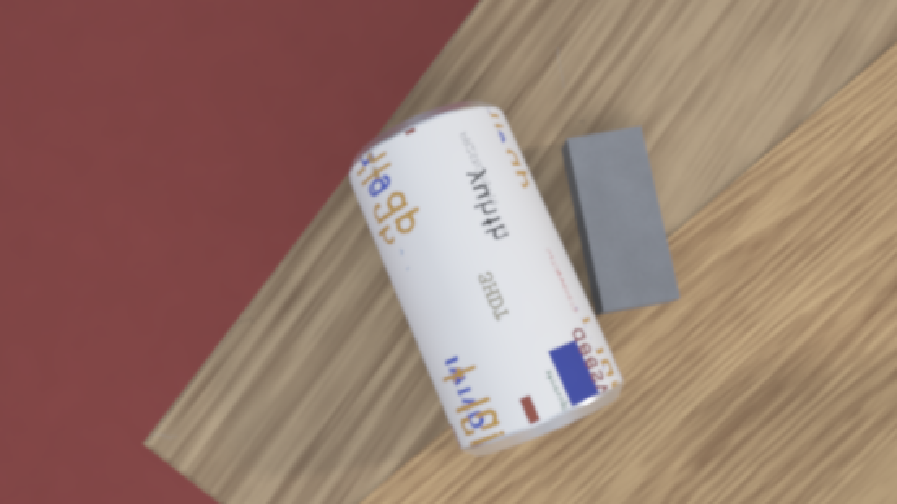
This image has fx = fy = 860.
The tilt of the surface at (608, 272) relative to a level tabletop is 0 degrees.
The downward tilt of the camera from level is 80 degrees.
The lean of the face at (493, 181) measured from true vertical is 65 degrees.
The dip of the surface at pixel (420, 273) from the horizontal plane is 44 degrees.
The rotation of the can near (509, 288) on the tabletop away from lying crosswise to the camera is 67 degrees.
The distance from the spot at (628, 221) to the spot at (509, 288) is 8.1 cm.
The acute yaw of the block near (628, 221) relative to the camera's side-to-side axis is 80 degrees.
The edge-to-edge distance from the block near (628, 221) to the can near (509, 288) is 1.2 cm.
